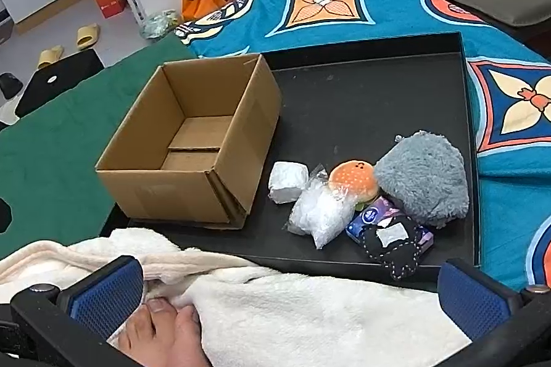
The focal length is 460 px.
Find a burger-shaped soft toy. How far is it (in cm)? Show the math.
Location: (353, 177)
Opposite edges: (348, 194), (367, 162)
Size in pixels = √((367 − 348)² + (194 − 162)²) = 37 px
True size ≈ 4.0 cm
Depth = focal length × true size ÷ size in pixels = 460 × 4.0 ÷ 37 = 49.7 cm
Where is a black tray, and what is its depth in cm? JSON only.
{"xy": [349, 97], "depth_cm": 60.3}
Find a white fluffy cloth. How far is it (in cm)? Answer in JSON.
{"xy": [274, 330], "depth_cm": 35.6}
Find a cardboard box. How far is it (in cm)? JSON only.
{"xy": [184, 155], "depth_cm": 59.4}
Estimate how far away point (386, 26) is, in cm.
70.2
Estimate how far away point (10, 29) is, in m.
2.69
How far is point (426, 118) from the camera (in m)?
0.54
